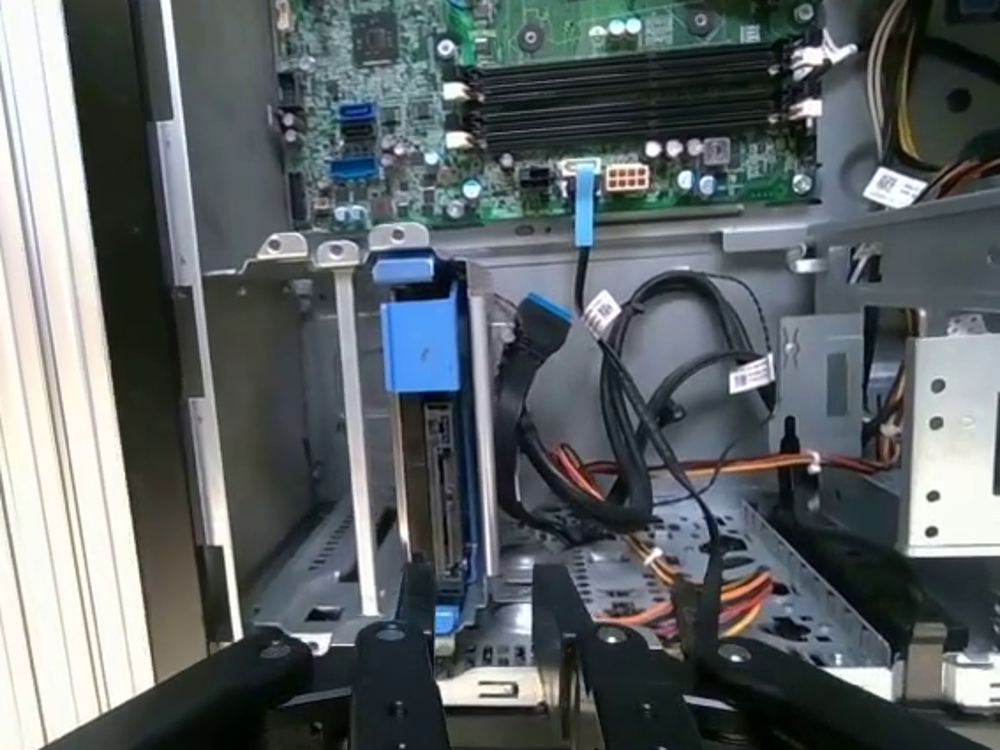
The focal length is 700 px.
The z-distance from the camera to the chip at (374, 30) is thirty-two centimetres.
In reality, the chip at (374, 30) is two centimetres wide.
